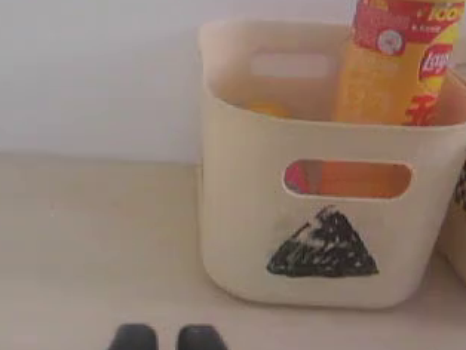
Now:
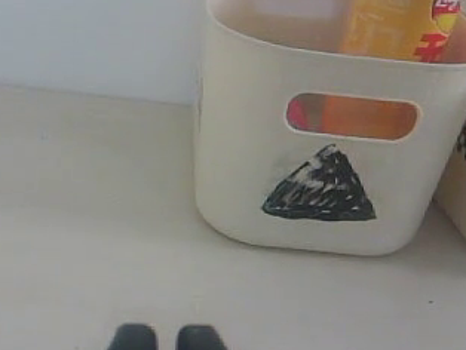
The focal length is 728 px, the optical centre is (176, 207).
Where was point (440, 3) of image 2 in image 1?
[426, 67]
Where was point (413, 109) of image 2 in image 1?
[406, 169]
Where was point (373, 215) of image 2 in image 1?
[375, 270]
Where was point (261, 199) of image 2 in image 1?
[266, 259]
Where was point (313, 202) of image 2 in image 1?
[316, 260]
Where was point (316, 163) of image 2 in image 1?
[317, 224]
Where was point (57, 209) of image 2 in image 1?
[69, 277]
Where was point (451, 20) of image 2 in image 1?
[439, 81]
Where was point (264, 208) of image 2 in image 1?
[269, 268]
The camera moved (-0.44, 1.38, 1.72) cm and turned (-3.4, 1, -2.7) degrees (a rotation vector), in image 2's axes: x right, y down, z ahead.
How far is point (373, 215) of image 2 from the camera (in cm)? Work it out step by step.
In image 1: (375, 270)
Lens distortion: small
With the camera's turn undone = (375, 270) rotated by (3.4, -1, 2.7) degrees = (359, 235)
Disparity in y = 235 - 215 = 20 px
Pixels from centre = 235 - 207 = 28 px
Depth = (focal length × move down - pixels from centre × move ahead) / disparity = (728 × 1.38 - 28 × 1.72) / 20 = (1004.64 - 48.16) / 20 = 956.48 / 20 = 47.8 cm
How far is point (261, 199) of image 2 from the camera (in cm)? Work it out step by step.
In image 1: (266, 259)
Lens distortion: small
With the camera's turn undone = (266, 259) rotated by (3.4, -1, 2.7) degrees = (251, 220)
Disparity in y = 220 - 199 = 21 px
Pixels from centre = 220 - 207 = 13 px
Depth = (focal length × move down - pixels from centre × move ahead) / disparity = (728 × 1.38 - 13 × 1.72) / 21 = (1004.64 - 22.36) / 21 = 982.28 / 21 = 46.8 cm
